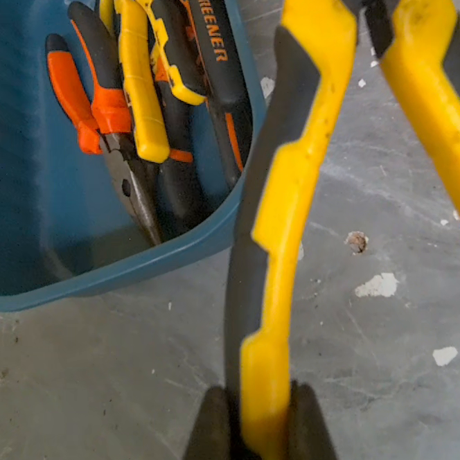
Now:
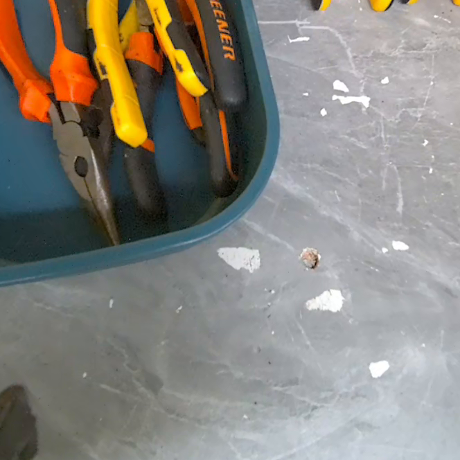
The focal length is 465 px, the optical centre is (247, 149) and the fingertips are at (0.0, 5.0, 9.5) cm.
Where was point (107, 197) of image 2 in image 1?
[148, 211]
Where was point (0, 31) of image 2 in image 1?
[60, 84]
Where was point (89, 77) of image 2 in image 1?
[120, 108]
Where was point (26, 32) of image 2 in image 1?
[83, 78]
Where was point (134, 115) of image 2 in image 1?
[154, 134]
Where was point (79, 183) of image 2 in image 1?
[126, 202]
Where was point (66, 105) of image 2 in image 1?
[109, 136]
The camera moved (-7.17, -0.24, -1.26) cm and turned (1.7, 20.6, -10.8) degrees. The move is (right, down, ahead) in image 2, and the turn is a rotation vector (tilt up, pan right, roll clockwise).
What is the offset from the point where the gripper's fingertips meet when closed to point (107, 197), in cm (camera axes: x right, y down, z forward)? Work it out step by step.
Same point in image 1: (148, 211)
Lens distortion: small
Corrected for the turn = (148, 211) rotated by (-1.7, -20.6, 10.8) degrees = (-64, 196)
Parallax in x = -64 − 107 = -171 px
Pixels from centre = -64 − 247 = -311 px
Depth = (focal length × move right − pixels from centre × move ahead) / parallax = (465 × (-7.17) − (-311) × (-1.26)) / (-171) = (-3334.05 − 391.86) / (-171) = -3725.91 / (-171) = 21.8 cm
Right of the camera ≈ -6.6 cm
Down from the camera ≈ 2.1 cm
Offset = (right, down, depth) − fingertips = (-6.6, 2.1, 21.8) − (0.0, 5.0, 9.5) = (-6.6, -2.9, 12.3) cm
Is that point where the fingertips would close? no
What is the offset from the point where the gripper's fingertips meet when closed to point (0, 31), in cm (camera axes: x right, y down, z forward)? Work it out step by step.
Same point in image 1: (60, 84)
Lens distortion: small
Corrected for the turn = (60, 84) rotated by (-1.7, -20.6, 10.8) degrees = (-156, 23)
Parallax in x = -156 − 0 = -156 px
Pixels from centre = -156 − 247 = -403 px
Depth = (focal length × move right − pixels from centre × move ahead) / parallax = (465 × (-7.17) − (-403) × (-1.26)) / (-156) = (-3334.05 − 507.78) / (-156) = -3841.83 / (-156) = 24.6 cm
Right of the camera ≈ -13.1 cm
Down from the camera ≈ -5.9 cm
Offset = (right, down, depth) − fingertips = (-13.1, -5.9, 24.6) − (0.0, 5.0, 9.5) = (-13.1, -10.9, 15.1) cm
Is that point where the fingertips would close? no
